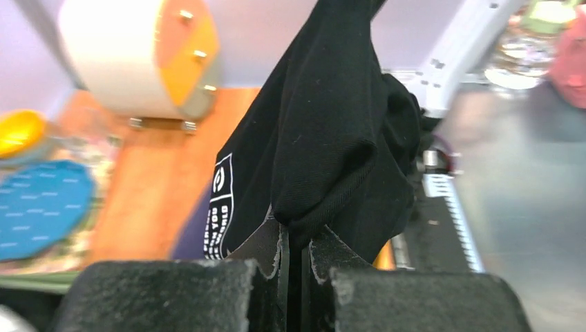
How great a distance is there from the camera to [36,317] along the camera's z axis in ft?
1.210

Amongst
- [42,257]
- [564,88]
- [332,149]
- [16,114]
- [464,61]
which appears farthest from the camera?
[564,88]

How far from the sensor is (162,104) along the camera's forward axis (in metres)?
0.541

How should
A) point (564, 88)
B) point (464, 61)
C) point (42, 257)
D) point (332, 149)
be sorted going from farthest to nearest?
point (564, 88), point (42, 257), point (464, 61), point (332, 149)

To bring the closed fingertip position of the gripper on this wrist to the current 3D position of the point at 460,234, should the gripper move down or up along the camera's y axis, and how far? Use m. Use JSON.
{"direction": "down", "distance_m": 0.088}

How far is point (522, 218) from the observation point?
1.629ft

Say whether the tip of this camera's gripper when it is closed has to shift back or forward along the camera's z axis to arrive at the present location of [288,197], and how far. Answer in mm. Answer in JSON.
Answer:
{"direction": "back", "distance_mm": 47}

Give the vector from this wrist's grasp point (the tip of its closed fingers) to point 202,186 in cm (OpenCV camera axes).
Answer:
(-17.8, 1.5, 40.5)

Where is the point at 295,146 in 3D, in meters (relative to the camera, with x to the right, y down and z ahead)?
(-0.001, -0.008, 0.114)

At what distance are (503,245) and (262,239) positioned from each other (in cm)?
51.4

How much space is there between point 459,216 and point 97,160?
0.682m

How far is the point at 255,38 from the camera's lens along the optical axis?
0.703 metres

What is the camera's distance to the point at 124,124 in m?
0.664

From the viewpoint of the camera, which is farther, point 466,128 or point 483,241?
point 466,128

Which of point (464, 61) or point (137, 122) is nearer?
point (464, 61)

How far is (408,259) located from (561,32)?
0.592 m

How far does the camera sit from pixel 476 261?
451mm

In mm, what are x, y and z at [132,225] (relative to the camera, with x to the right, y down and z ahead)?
(-285, 96, 508)

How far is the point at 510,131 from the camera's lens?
0.620 metres

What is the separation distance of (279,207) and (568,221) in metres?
0.604

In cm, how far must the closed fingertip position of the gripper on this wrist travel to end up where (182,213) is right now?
42.7

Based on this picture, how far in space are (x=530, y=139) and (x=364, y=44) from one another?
2.120 feet

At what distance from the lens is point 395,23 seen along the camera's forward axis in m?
0.681

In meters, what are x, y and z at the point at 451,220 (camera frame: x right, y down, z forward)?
(0.255, 0.087, 0.495)

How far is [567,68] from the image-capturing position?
2.175ft

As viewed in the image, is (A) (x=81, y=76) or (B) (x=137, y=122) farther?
(B) (x=137, y=122)

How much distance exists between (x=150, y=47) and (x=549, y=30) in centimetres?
77.6
